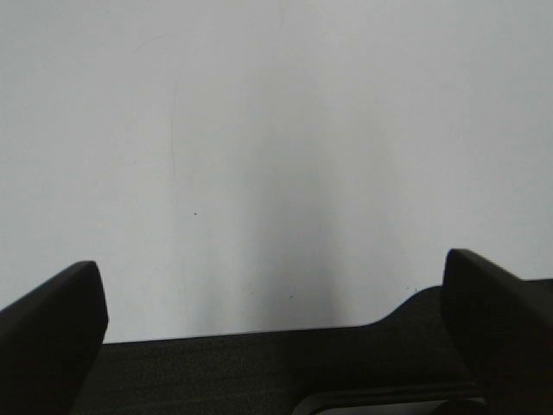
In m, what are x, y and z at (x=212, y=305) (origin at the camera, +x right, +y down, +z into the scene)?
(-0.044, 0.082, 0.301)

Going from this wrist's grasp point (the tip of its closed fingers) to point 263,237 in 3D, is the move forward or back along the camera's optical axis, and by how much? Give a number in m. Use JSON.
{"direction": "forward", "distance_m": 0.195}

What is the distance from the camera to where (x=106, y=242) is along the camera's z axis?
0.310 metres

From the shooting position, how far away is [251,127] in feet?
1.117

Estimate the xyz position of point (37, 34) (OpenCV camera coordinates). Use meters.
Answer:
(-0.196, -0.127, 0.355)

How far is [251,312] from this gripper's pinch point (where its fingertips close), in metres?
0.189

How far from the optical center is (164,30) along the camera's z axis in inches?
14.23

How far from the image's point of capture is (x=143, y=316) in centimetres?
29.7

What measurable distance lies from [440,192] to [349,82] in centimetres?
11.5

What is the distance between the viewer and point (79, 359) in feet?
0.349

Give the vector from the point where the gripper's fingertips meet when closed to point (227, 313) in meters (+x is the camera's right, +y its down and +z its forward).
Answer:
(-0.033, 0.056, 0.179)

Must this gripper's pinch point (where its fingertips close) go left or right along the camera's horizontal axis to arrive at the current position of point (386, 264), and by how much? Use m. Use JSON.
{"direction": "right", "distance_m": 0.082}

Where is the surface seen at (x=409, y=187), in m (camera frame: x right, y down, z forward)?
(0.104, -0.001, 0.332)

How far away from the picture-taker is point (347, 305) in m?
0.305

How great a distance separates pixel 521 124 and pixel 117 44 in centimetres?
33.8

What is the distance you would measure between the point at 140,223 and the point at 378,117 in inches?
8.05

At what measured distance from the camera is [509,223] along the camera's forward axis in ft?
1.072

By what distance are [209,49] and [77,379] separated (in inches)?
11.84

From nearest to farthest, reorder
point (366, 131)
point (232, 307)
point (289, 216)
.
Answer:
point (232, 307), point (289, 216), point (366, 131)

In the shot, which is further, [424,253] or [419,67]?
[419,67]

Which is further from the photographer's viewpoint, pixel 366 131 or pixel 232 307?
pixel 366 131

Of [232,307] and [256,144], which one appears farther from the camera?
[256,144]

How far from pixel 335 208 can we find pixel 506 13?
23.8cm

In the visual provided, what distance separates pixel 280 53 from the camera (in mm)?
360

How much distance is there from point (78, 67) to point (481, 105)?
33.0 cm

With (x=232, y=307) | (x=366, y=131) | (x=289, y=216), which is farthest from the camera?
(x=366, y=131)

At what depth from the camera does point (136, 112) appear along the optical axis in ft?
1.114
